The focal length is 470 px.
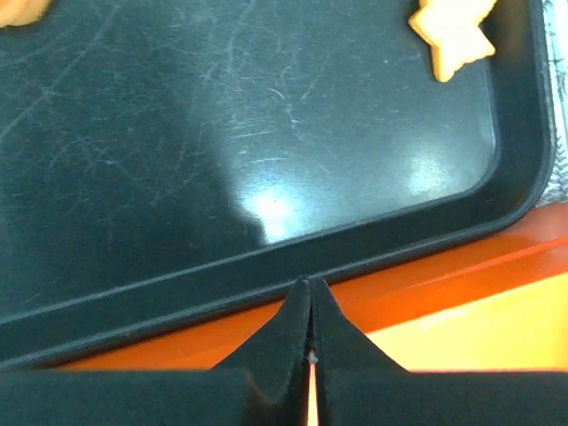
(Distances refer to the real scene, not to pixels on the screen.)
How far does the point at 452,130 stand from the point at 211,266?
13.0 cm

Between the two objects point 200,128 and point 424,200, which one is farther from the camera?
point 424,200

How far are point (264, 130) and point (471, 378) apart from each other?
0.584ft

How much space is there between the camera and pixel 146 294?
0.649 feet

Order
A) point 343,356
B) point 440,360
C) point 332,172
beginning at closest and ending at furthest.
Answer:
point 343,356 < point 440,360 < point 332,172

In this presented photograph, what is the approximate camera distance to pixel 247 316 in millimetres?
189

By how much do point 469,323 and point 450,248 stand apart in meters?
0.06

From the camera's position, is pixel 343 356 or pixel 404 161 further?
pixel 404 161

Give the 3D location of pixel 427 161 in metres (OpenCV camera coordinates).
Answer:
(0.069, -0.025, 0.219)

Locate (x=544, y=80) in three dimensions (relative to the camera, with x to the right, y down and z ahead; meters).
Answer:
(0.117, -0.060, 0.201)

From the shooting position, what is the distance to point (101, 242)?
19.6 centimetres

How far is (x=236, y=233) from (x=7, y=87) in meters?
0.10

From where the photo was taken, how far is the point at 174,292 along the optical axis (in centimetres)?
19.8

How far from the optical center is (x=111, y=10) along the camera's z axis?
18.6 cm

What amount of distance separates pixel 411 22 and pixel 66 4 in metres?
0.14

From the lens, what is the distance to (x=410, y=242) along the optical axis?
203 mm

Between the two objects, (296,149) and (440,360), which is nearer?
(440,360)

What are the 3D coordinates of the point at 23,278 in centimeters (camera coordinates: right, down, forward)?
(-10.4, 2.6, 19.2)

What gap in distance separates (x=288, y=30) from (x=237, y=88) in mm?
33

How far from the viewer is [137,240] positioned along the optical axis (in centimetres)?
19.8

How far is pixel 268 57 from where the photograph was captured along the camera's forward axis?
19.9 cm

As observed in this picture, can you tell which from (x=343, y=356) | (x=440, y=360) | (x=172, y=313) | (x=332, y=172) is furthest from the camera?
(x=332, y=172)

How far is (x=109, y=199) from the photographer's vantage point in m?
0.19
